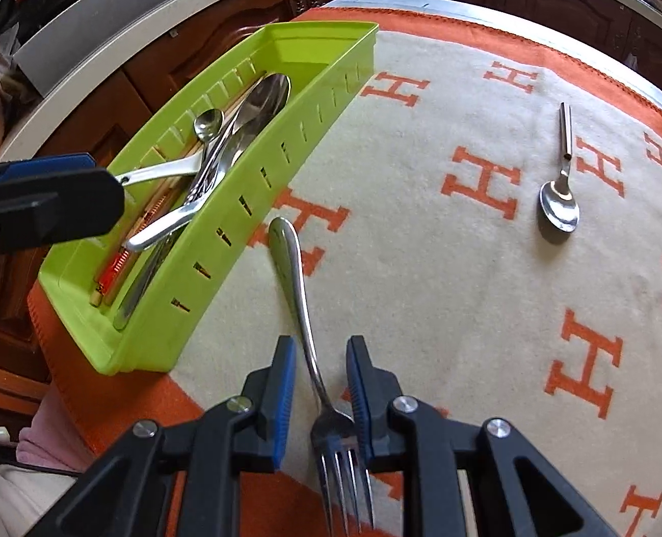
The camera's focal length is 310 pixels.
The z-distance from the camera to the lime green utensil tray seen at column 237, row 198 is one hundred forty-seven millimetres.
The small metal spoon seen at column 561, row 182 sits one hundred forty-eight millimetres from the camera.
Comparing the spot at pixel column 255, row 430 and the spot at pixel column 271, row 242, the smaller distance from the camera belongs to the spot at pixel column 255, row 430.
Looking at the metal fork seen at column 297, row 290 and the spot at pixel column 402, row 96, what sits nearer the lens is the metal fork seen at column 297, row 290.
